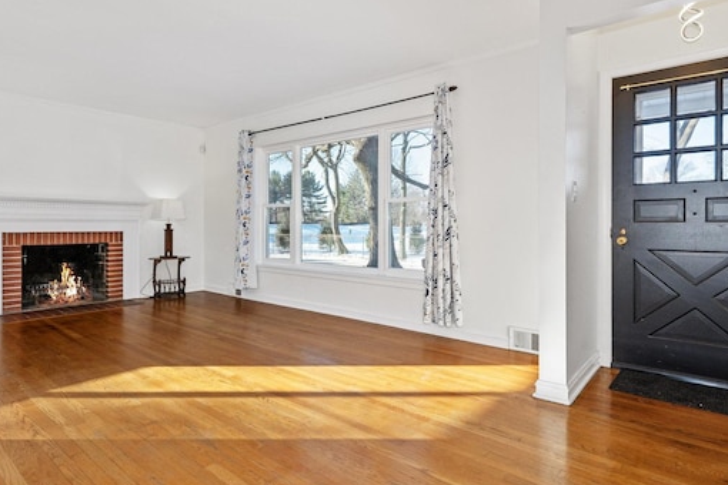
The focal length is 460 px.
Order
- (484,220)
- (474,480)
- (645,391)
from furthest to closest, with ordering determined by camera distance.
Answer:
(484,220), (645,391), (474,480)

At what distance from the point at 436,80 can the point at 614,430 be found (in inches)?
127

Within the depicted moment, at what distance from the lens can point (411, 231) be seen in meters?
4.72

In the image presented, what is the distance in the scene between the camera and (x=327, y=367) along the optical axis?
11.3ft

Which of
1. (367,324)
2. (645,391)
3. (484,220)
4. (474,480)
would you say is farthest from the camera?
(367,324)

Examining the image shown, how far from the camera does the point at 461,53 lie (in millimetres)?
4017

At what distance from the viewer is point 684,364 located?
10.7 ft

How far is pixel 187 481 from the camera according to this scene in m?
1.93

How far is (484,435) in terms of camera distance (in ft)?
7.84

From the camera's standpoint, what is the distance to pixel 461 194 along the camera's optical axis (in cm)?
425

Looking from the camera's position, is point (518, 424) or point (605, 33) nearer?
point (518, 424)

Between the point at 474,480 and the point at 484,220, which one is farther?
the point at 484,220

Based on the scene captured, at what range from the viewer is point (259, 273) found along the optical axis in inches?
243

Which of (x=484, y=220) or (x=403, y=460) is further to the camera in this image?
(x=484, y=220)

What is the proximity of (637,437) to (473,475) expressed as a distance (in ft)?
3.19

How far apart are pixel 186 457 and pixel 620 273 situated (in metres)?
3.12

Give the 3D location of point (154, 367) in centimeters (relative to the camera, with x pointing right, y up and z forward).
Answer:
(-155, -92, 338)

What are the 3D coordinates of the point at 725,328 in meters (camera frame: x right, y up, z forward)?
(2.33, -0.55, 3.10)

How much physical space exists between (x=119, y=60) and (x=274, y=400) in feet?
10.9

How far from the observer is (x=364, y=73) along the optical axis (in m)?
4.54

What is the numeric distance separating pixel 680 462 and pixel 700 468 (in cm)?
7

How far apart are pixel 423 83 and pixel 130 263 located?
14.7 feet

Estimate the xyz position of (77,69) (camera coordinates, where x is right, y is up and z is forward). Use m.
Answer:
(-2.73, 1.65, 4.22)
